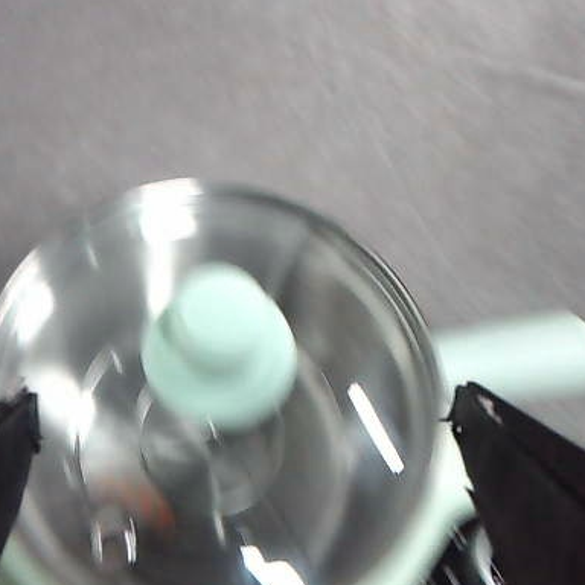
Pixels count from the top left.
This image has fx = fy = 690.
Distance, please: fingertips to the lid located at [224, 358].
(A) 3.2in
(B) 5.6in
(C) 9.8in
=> (A) 3.2in
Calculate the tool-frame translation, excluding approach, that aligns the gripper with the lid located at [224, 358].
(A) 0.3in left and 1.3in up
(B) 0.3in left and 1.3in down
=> (B) 0.3in left and 1.3in down
